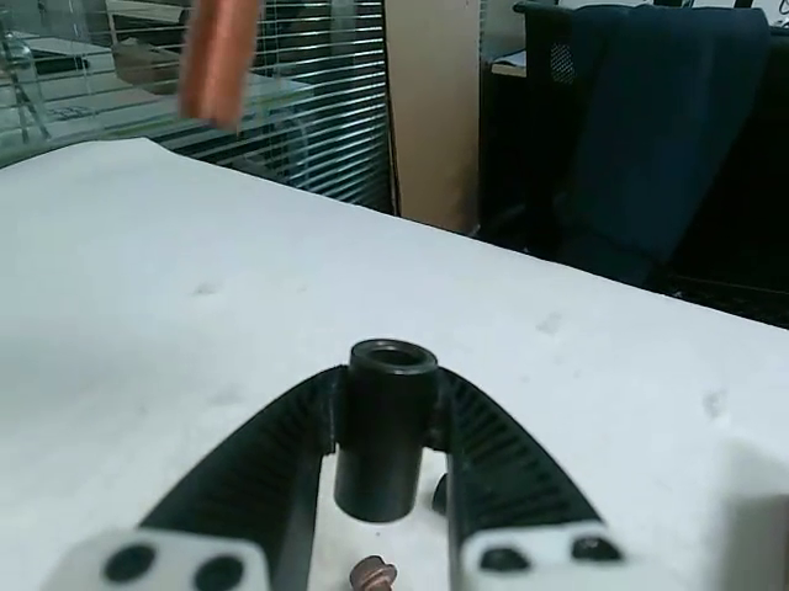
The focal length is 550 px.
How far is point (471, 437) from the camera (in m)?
0.104
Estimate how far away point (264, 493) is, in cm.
8.7
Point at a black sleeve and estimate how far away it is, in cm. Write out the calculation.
Position in the image: (384, 457)
Edge pixels: (375, 522), (396, 339)
Apparent size = sqrt((396 - 375)^2 + (522 - 339)^2) = 184 px
Real size ≈ 4.1 cm
Distance = focal length * real size / apparent size = 550 * 4.1 / 184 = 12.3 cm
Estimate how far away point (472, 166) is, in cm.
141.1
